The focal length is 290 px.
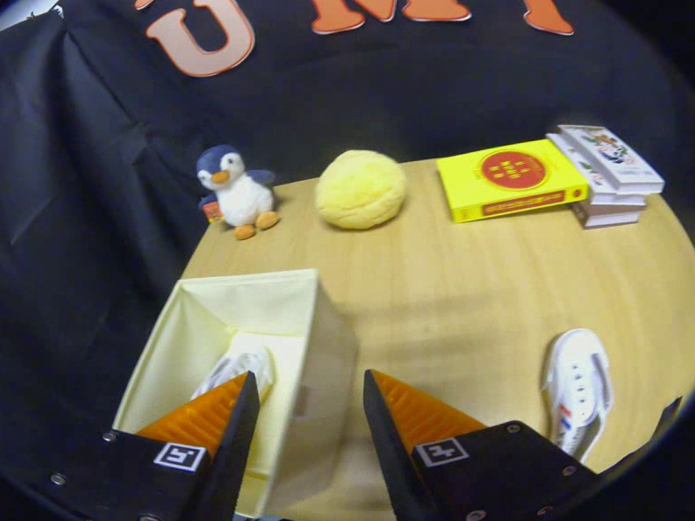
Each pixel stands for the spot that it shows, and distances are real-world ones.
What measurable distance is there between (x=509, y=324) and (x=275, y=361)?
0.321 meters

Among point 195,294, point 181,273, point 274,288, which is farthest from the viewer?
point 181,273

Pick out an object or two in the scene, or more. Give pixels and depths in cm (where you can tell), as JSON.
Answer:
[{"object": "storage box", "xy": [297, 345]}, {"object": "plush penguin", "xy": [237, 189], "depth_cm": 56.7}, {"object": "yellow fluffy ball", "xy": [361, 189], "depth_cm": 46.6}, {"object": "yellow book", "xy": [510, 178], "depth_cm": 44.0}, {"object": "desk", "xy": [459, 298], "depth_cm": 38.9}]

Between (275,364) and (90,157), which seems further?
(90,157)

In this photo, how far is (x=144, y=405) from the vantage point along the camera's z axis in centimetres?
22.2

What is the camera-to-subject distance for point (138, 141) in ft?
2.334

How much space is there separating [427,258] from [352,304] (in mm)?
141

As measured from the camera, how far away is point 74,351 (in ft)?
1.845

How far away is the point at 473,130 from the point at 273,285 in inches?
24.55

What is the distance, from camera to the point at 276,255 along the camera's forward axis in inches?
22.27

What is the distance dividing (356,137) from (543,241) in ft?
1.722

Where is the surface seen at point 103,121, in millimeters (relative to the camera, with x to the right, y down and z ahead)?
(-752, -513, 590)

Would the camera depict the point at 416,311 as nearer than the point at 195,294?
No

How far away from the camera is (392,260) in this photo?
46.9 cm

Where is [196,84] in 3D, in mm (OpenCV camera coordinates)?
(-398, -570, 602)

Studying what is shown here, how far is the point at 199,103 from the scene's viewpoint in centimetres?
66.2

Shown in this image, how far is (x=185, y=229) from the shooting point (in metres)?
0.964

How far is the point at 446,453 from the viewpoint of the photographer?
7.1 centimetres
